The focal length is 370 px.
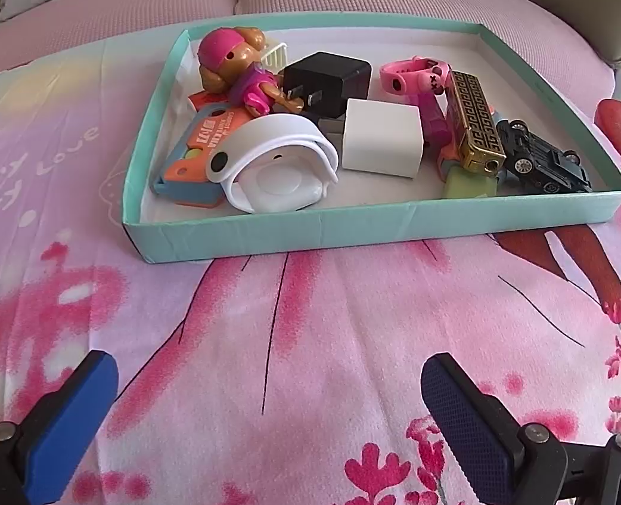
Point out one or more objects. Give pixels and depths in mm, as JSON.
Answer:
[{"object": "teal tray", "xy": [379, 223], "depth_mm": 159}]

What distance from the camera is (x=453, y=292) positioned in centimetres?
15.8

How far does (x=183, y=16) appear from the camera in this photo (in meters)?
0.425

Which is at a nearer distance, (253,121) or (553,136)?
(253,121)

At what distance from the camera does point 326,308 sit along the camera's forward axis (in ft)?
0.504

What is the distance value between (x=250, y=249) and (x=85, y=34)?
495 millimetres

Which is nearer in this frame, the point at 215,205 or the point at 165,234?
the point at 165,234

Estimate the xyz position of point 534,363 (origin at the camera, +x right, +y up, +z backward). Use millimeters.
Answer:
(102, -49, -137)

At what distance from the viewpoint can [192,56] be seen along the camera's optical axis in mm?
285

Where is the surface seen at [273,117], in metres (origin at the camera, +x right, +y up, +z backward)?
(-0.016, 0.059, -0.154)

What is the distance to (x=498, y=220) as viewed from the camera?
16.7 cm

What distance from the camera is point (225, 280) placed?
161 millimetres

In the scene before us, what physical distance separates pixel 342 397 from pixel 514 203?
0.118 metres

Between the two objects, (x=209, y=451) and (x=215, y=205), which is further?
(x=215, y=205)

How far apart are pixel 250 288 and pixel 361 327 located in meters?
0.051

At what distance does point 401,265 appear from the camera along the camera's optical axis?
0.167 m

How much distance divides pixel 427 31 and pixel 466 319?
28.4 cm

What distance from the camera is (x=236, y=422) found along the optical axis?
0.123 metres
